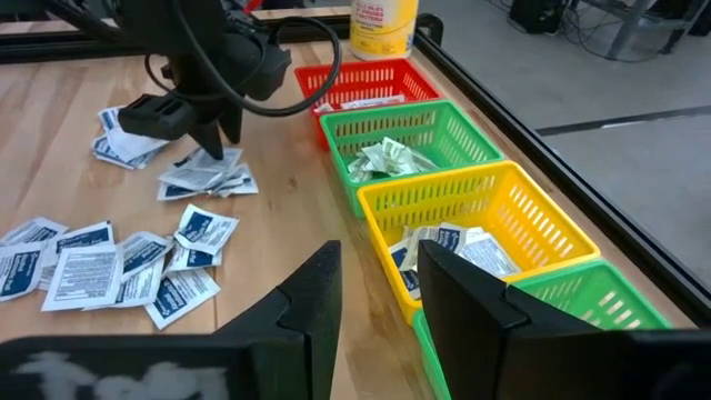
Is the surface at [110, 75] farther from the camera than the surface at [660, 260], or is it the other way around? The surface at [110, 75] is further.
Say the depth of the surface at [162, 201]. 14.0 in, roughly.
Estimate depth: the surface at [370, 202]. 12.0 in or so.
i need the depth for the surface at [158, 110] 12.1 in, roughly.
What distance is the surface at [591, 117] from the camera at? Estimated at 87.2 in.
Could you estimate how far the surface at [188, 93] is from the camera? 12.8 in, roughly.
